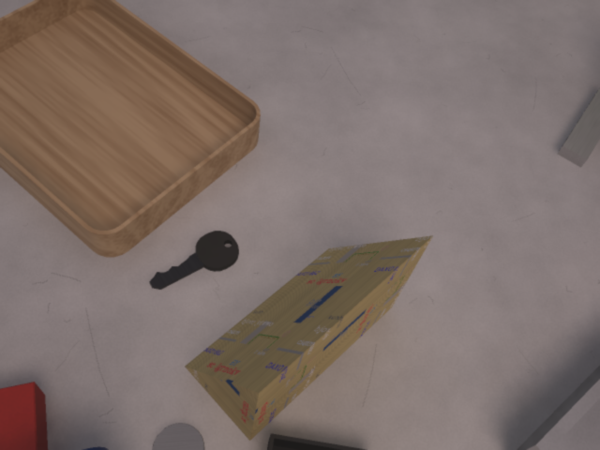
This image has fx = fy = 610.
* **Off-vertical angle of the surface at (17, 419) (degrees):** 90
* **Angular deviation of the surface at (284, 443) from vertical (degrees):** 3
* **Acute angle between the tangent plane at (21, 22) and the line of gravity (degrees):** 0
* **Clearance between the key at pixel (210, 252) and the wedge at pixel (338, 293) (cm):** 2.5
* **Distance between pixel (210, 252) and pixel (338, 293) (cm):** 8.3
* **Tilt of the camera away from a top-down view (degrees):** 33
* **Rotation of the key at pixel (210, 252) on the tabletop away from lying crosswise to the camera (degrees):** 34
